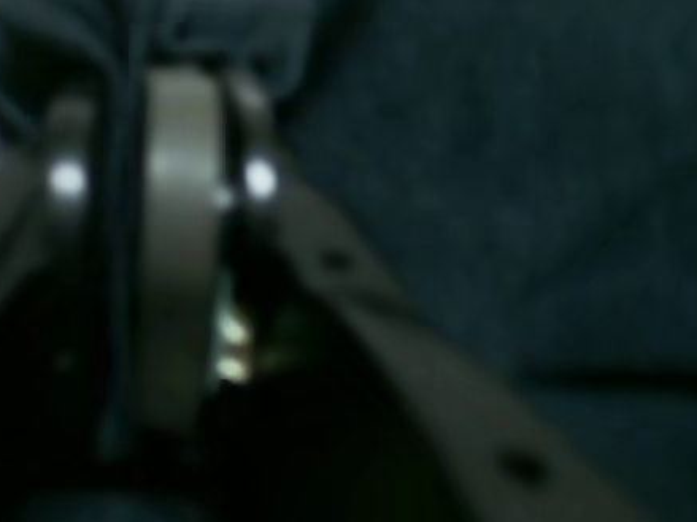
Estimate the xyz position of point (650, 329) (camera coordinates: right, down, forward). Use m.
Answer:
(0.040, 0.009, 0.133)

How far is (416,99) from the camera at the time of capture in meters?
0.127

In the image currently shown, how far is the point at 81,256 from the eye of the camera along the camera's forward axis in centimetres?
9.5

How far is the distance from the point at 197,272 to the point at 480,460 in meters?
0.041

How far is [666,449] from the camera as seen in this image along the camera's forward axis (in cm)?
13.3

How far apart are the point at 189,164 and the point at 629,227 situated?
66mm

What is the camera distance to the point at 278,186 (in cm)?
9.8

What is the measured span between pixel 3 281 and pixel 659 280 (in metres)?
0.092

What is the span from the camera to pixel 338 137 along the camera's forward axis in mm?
124

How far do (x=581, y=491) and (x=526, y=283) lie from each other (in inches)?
2.48

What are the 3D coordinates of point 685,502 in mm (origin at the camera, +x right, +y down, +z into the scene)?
(44, 32, 133)

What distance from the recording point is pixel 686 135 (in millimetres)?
134

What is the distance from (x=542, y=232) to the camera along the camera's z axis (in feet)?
0.425

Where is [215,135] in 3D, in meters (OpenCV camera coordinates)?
(-0.015, -0.014, 0.098)

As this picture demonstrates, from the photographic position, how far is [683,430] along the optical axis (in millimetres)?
134

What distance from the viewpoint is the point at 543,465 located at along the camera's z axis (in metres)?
0.070
